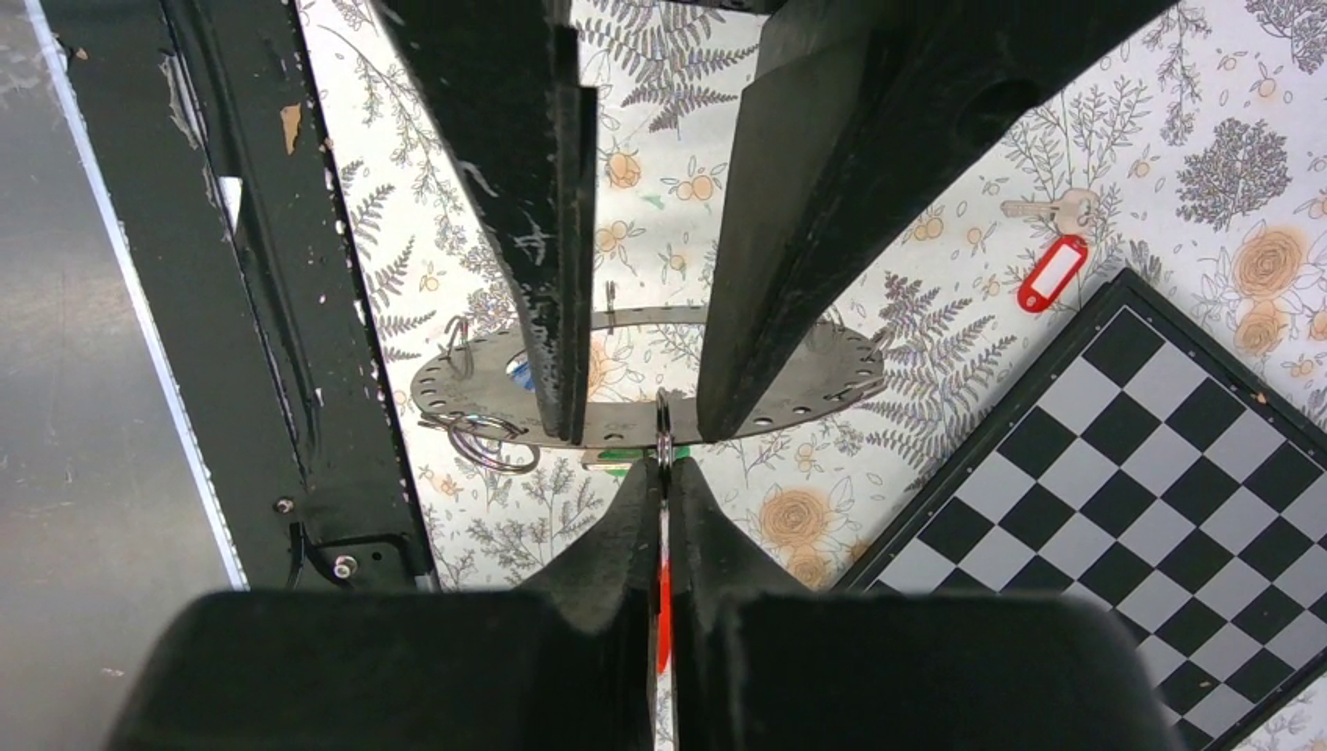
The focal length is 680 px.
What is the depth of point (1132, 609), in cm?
43.7
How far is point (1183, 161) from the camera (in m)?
0.37
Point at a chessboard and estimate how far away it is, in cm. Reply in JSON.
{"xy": [1125, 496], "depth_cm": 41.2}
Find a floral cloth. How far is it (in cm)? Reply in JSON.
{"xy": [1182, 129], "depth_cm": 36.7}
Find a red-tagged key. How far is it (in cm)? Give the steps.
Position in the image: (1061, 262)
Edges: (1025, 308), (1080, 238)
Size in pixels = sqrt((1080 - 1025)**2 + (308 - 238)**2) = 89 px
Actual size ~ 4.8 cm
Depth = focal length * actual size / size in pixels = 680 * 4.8 / 89 = 36.7 cm
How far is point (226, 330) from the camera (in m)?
0.39
